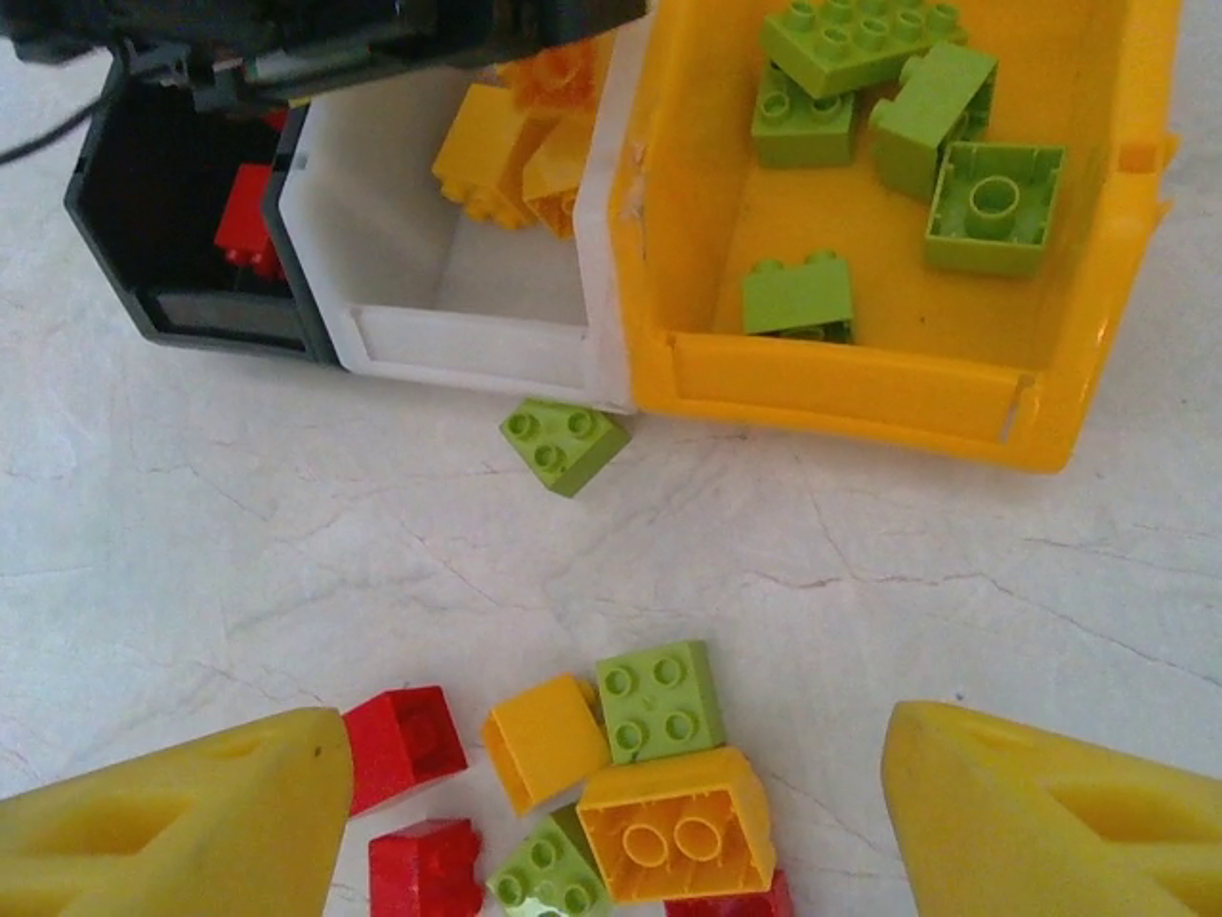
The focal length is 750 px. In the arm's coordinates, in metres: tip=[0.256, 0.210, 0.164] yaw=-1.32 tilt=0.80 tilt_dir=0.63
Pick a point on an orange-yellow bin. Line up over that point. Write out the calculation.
Orange-yellow bin: pixel (841, 383)
Going straight down, the gripper lands at: (791, 698)
Error right in the picture ≈ 0.025 m
Error up in the picture ≈ 0.083 m
Picture right, in the arm's axes = (cos(yaw), sin(yaw)) = (cos(-1.32), sin(-1.32)) = (0.248, -0.969)
Picture up, in the arm's axes = (-sin(yaw), cos(yaw)) = (0.969, 0.248)
Move = error right × picture right + error up × picture up = 0.025 × (0.248, -0.969) + 0.083 × (0.969, 0.248) = (0.087, -0.004) m
Goal = tip + move = (0.256, 0.210) + (0.087, -0.004) = (0.343, 0.206) m
Length of the move = √(0.087² + (-0.004)²) = 0.087 m
Lined up already (within 0.02 m)? 0.087 ≥ 0.02, so no
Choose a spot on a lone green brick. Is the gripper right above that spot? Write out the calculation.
Lone green brick: pixel (564, 446)
Going straight down, the gripper lands at: (791, 698)
Error right in the picture ≈ -0.066 m
Error up in the picture ≈ 0.083 m
Picture right, in the arm's axes = (cos(yaw), sin(yaw)) = (cos(-1.32), sin(-1.32)) = (0.248, -0.969)
Picture up, in the arm's axes = (-sin(yaw), cos(yaw)) = (0.969, 0.248)
Move = error right × picture right + error up × picture up = -0.066 × (0.248, -0.969) + 0.083 × (0.969, 0.248) = (0.064, 0.085) m
Goal = tip + move = (0.256, 0.210) + (0.064, 0.085) = (0.320, 0.295) m
Length of the move = √(0.064² + 0.085²) = 0.106 m
Lined up (within 0.02 m)? 0.106 ≥ 0.02, so no
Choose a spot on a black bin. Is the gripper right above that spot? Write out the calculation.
Black bin: pixel (115, 230)
Going straight down, the gripper lands at: (791, 698)
Error right in the picture ≈ -0.251 m
Error up in the picture ≈ 0.185 m
Picture right, in the arm's axes = (cos(yaw), sin(yaw)) = (cos(-1.32), sin(-1.32)) = (0.248, -0.969)
Picture up, in the arm's axes = (-sin(yaw), cos(yaw)) = (0.969, 0.248)
Move = error right × picture right + error up × picture up = -0.251 × (0.248, -0.969) + 0.185 × (0.969, 0.248) = (0.117, 0.289) m
Goal = tip + move = (0.256, 0.210) + (0.117, 0.289) = (0.373, 0.499) m
Length of the move = √(0.117² + 0.289²) = 0.312 m
Lined up (within 0.02 m)? 0.312 ≥ 0.02, so no
